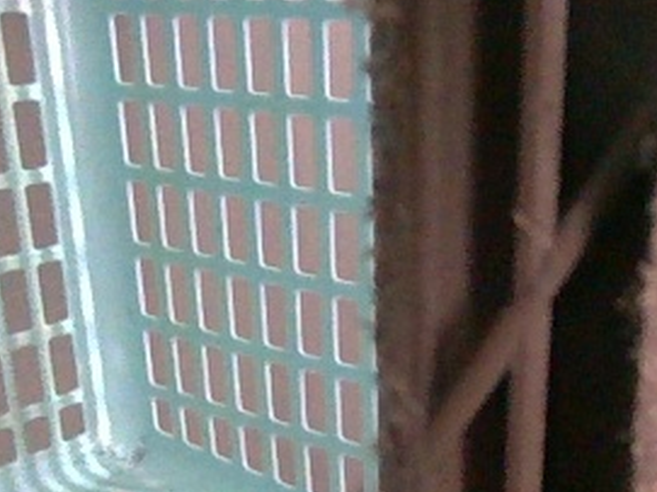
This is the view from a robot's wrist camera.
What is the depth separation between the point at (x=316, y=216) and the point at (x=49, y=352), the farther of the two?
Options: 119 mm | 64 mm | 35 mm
64 mm
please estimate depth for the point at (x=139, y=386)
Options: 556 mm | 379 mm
379 mm
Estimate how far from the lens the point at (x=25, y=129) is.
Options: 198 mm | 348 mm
348 mm
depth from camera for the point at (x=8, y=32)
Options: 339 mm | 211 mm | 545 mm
339 mm
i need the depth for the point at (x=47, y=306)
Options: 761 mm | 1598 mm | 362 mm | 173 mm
362 mm
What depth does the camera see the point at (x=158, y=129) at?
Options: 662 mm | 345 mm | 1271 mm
345 mm
